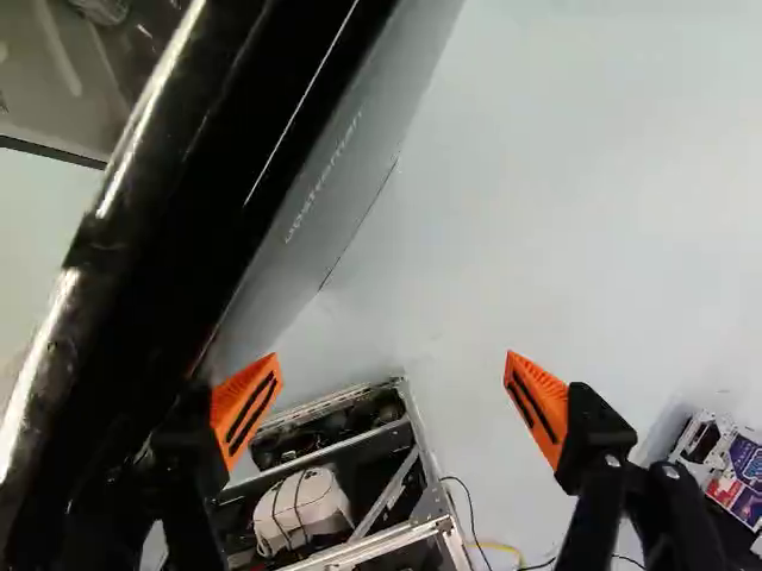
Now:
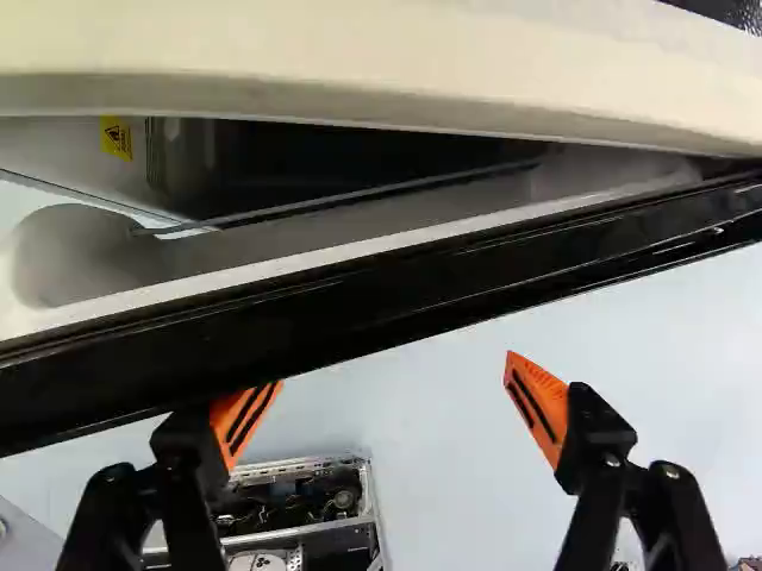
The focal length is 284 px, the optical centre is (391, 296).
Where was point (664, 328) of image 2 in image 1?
[713, 150]
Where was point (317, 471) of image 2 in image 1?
[358, 398]
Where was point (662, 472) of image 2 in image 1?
on the gripper
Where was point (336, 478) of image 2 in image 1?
[376, 399]
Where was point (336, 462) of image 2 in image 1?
[374, 386]
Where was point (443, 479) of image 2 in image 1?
[489, 380]
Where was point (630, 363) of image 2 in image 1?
[677, 204]
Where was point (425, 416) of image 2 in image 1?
[451, 324]
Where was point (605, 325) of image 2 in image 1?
[635, 167]
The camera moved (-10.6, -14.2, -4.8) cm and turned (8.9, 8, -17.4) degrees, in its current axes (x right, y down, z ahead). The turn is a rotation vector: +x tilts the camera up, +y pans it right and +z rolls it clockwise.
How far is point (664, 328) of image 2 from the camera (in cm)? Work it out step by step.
Match in image 1: (713, 150)
Lens distortion: too large to triangulate
Depth ≈ 114.4 cm
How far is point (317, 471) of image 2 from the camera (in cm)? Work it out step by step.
Match in image 1: (358, 398)
Lens distortion: small
With the camera's turn undone = (358, 398) rotated by (-8.9, -8, 17.4) degrees = (274, 432)
Parallax in x = 274 - 317 = -43 px
Pixels from centre = 274 - 391 = -117 px
Depth = (focal length × move right - pixels from centre × move ahead) / parallax = (284 × (-10.6) - (-117) × (-4.8)) / (-43) = (-3010.4 - 561.6) / (-43) = -3572 / (-43) = 83.1 cm
